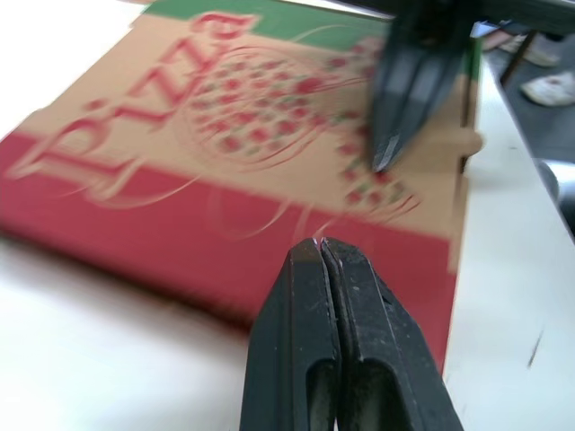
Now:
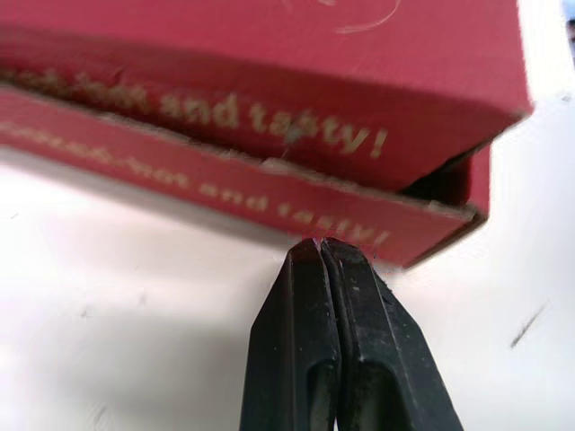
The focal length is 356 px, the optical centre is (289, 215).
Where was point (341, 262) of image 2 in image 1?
on the gripper
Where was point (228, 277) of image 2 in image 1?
hidden
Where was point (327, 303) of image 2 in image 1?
on the gripper
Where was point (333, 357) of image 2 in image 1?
on the gripper
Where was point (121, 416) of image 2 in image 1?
out of view
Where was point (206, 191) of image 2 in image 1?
hidden
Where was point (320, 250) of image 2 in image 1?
on the gripper
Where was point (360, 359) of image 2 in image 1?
on the gripper
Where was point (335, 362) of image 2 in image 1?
on the gripper
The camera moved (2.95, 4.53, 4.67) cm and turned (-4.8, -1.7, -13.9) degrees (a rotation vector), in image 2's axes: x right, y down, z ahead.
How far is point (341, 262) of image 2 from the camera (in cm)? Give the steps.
Match in image 1: it moves with the camera, so can't triangulate
Depth: about 7.5 cm
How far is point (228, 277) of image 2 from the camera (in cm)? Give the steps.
Match in image 1: hidden, so can't triangulate
Depth: about 11.9 cm
